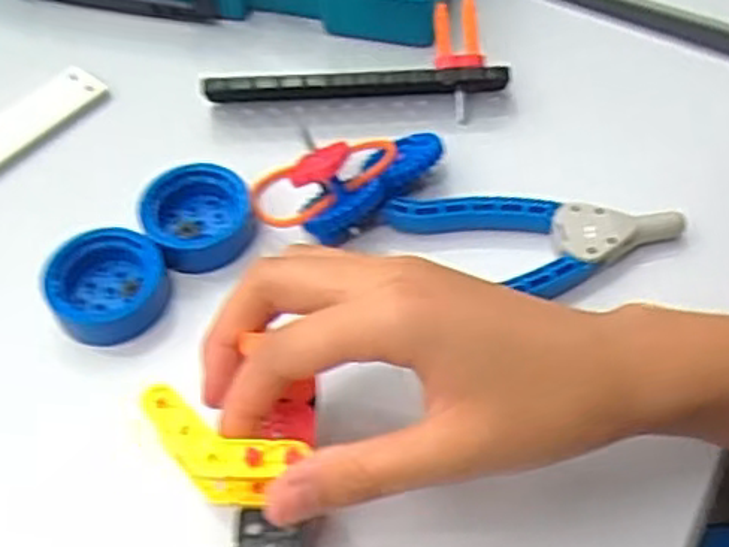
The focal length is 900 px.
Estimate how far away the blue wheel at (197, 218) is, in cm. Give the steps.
Edges: (138, 218), (255, 218)
Real size: about 5.2 cm
Apparent size = 255 - 138 = 117 px
Depth = focal length * real size / apparent size = 900 * 5.2 / 117 = 40.0 cm
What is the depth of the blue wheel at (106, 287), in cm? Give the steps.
Edges: (41, 286), (171, 286)
Real size: about 5.5 cm
Apparent size = 171 - 41 = 130 px
Depth = focal length * real size / apparent size = 900 * 5.5 / 130 = 38.1 cm
